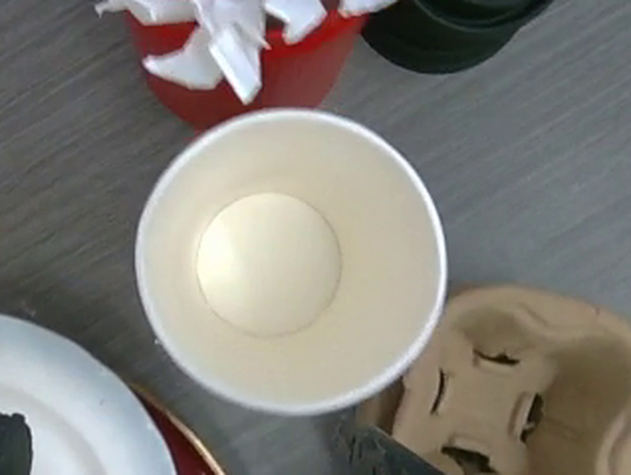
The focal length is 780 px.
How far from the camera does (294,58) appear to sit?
26.9 cm

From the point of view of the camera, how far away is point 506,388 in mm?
357

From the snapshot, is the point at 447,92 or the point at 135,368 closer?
the point at 135,368

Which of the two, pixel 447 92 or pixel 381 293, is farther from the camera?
pixel 447 92

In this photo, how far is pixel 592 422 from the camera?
332 mm

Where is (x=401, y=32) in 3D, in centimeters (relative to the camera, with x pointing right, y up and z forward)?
(3.7, 9.0, 37.0)

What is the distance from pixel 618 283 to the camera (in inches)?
16.09

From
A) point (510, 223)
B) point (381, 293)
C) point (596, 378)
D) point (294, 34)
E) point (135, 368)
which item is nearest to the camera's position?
point (294, 34)

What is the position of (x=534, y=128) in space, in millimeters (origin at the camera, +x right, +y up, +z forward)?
(105, 52, 409)

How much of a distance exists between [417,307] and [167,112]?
0.205m

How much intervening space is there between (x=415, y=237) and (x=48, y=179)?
0.220 meters

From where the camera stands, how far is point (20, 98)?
381 mm

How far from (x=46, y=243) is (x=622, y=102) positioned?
291 mm

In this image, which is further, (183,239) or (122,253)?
(122,253)

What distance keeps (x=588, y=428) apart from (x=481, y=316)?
0.067m

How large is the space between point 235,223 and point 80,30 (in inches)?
6.99

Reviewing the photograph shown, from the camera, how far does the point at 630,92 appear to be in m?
0.416

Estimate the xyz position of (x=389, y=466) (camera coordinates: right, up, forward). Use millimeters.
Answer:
(11, -33, 112)

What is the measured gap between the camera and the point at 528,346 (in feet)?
1.114

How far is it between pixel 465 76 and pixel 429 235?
19.9 centimetres

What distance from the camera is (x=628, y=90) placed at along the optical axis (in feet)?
1.363

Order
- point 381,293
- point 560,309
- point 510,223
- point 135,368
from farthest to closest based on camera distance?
point 510,223 → point 135,368 → point 560,309 → point 381,293

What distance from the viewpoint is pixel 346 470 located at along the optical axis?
138mm
